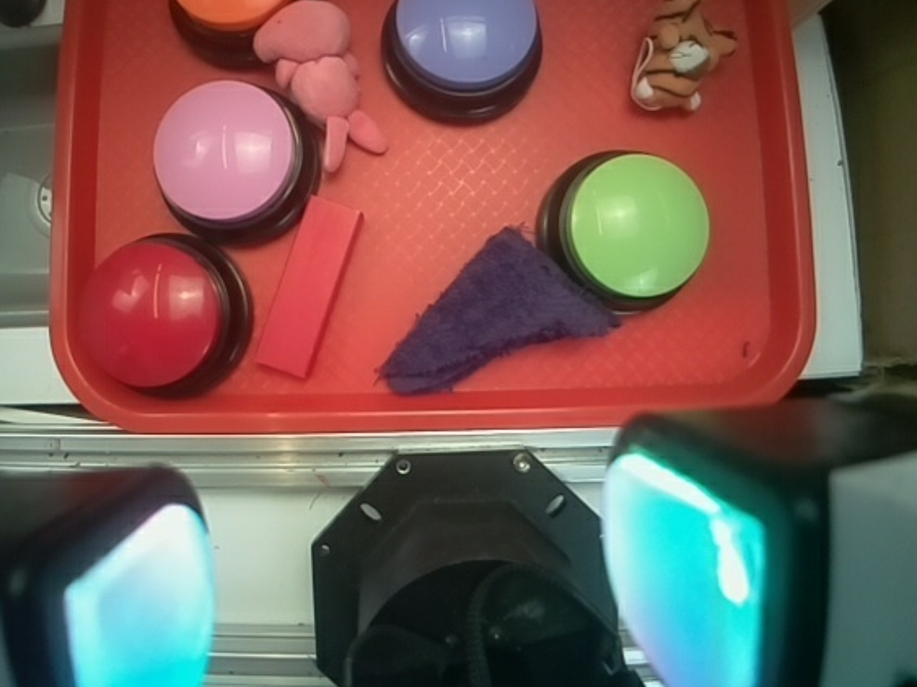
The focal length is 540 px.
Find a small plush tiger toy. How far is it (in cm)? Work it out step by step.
Position in the image: (680, 51)
Endpoints: (650, 31), (710, 69)
Apparent size = √((710 − 650)² + (69 − 31)²) = 71 px
Real size ≈ 3.7 cm
Distance = focal length × real size ÷ apparent size = 540 × 3.7 ÷ 71 = 28.1 cm
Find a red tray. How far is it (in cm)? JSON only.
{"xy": [484, 399], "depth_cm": 28.1}
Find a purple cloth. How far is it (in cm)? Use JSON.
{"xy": [484, 310], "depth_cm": 27.9}
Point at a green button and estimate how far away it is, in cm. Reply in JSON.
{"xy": [636, 223], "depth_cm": 25.5}
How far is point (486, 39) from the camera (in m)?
0.264
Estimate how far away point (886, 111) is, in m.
0.280
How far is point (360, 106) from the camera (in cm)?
29.1
